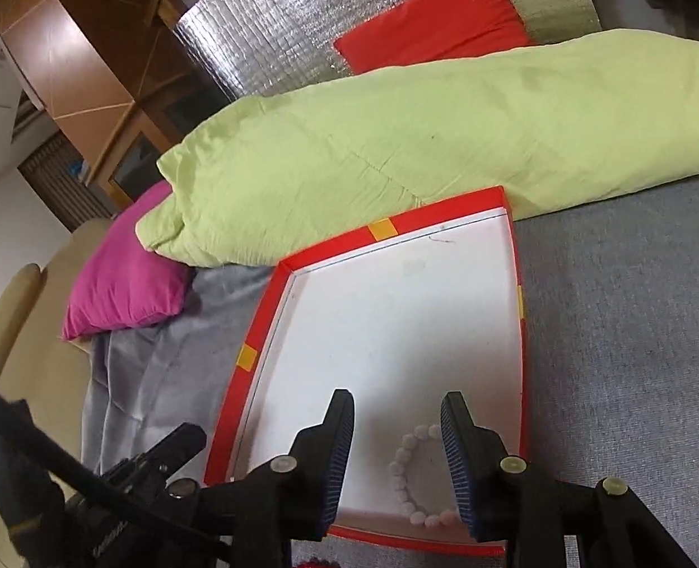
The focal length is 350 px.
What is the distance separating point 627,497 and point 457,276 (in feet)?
0.728

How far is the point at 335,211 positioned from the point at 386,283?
92 mm

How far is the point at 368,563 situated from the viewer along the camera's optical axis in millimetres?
159

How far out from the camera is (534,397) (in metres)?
0.171

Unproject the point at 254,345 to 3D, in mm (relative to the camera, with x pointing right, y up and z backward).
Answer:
(-102, -64, -351)

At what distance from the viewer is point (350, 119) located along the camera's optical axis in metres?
0.299

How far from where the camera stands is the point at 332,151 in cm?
30.7

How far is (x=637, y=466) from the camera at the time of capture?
10.9 centimetres

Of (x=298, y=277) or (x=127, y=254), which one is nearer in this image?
(x=298, y=277)

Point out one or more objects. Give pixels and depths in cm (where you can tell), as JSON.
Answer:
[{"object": "white bracelet", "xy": [421, 475]}, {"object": "box", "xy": [232, 406], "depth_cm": 31.0}]

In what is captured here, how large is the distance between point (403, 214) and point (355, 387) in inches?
6.46

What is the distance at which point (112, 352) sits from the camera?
1.952 feet

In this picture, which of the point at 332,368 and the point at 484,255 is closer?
the point at 484,255

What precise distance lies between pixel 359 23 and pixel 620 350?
0.863 meters

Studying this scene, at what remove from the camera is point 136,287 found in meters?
0.547

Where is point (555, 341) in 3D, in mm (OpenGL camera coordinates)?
(128, -35, -186)

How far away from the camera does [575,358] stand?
0.170 meters

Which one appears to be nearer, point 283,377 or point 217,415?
point 283,377
